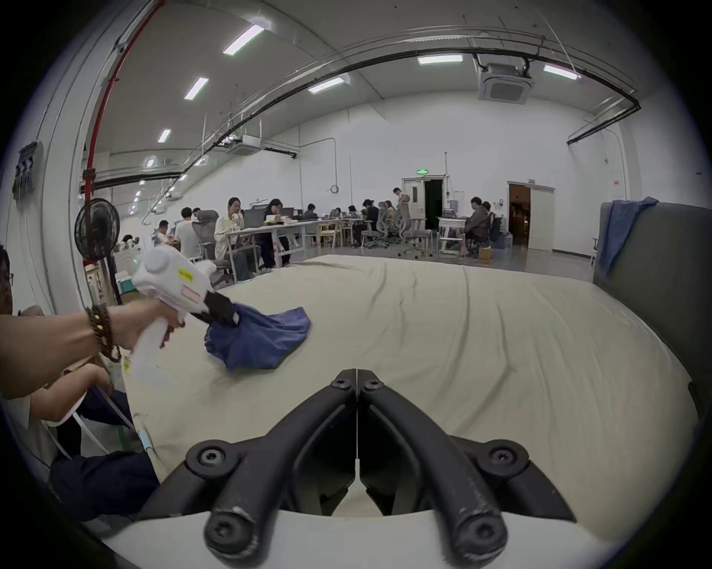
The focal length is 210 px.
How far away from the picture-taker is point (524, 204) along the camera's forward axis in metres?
4.87

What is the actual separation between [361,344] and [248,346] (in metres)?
0.25

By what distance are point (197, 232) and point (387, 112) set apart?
284.25 inches

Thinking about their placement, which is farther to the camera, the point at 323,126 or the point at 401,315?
the point at 323,126

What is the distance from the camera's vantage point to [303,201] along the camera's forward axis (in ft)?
27.92

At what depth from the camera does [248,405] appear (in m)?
0.30

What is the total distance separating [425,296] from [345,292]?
11.84 inches

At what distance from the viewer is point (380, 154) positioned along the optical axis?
21.224 ft

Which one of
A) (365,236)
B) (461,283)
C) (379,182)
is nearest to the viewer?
(461,283)

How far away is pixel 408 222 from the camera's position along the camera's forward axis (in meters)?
3.74

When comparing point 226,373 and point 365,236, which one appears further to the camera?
point 365,236

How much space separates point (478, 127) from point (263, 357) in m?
7.81

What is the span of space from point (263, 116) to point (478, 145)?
7819mm

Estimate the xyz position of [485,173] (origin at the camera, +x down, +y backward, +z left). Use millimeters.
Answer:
(-3444, -5130, -4030)

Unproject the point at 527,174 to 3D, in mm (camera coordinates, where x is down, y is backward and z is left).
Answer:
(-3393, -4446, -5272)

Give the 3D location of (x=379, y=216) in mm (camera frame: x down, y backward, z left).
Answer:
(-1562, -4674, -538)

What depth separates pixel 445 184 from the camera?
586.2cm

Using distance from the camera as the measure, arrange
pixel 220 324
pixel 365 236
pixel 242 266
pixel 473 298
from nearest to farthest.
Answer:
pixel 220 324
pixel 473 298
pixel 242 266
pixel 365 236

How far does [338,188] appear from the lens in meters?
7.59

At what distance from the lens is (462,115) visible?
4.74 meters

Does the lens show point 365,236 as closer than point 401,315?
No

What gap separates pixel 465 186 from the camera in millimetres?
5587

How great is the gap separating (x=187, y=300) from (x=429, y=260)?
3708mm
